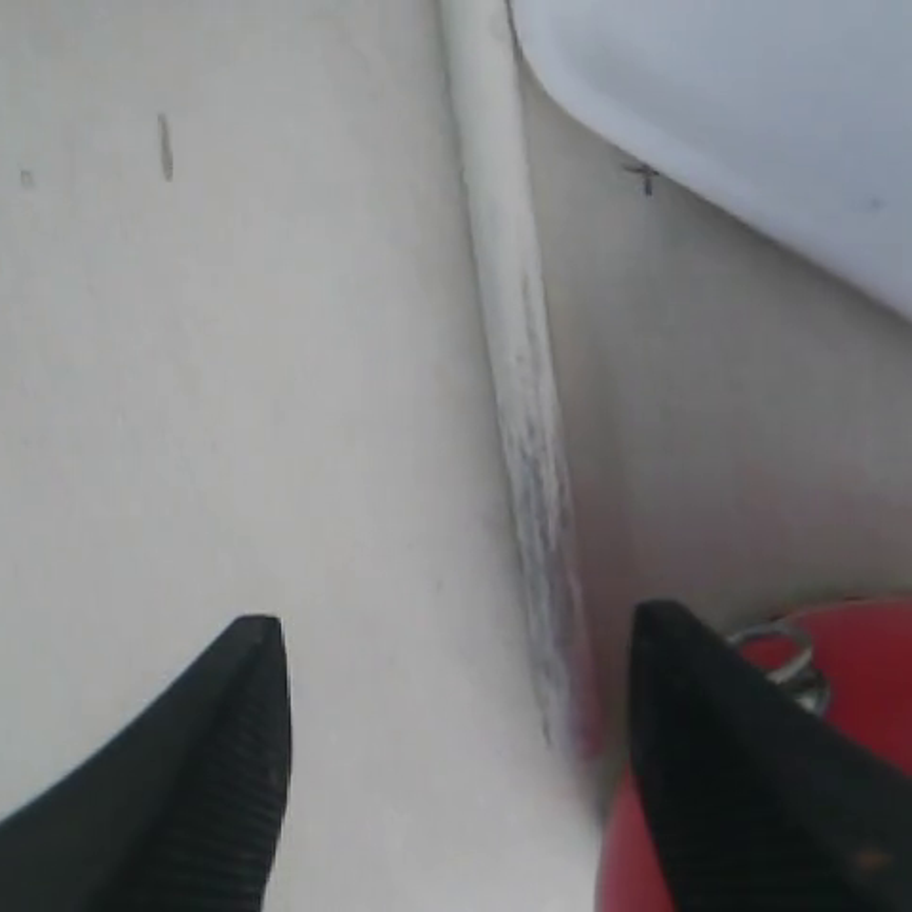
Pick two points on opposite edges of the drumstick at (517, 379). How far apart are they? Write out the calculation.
Physical span ≈ 1.4 cm
Edges: (493, 382), (553, 375)
Span in pixels = sqrt((553 - 493)^2 + (382 - 375)^2) = 60 px
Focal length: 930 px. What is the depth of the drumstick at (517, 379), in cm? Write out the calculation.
Depth = focal length * physical span / span in pixels = 930 * 1.4 / 60 = 21.7 cm
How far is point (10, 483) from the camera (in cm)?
22.7
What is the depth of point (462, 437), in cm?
22.1
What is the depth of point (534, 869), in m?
0.24
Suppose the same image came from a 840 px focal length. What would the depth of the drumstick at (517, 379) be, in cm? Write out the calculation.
Depth = focal length * physical span / span in pixels = 840 * 1.4 / 60 = 19.6 cm
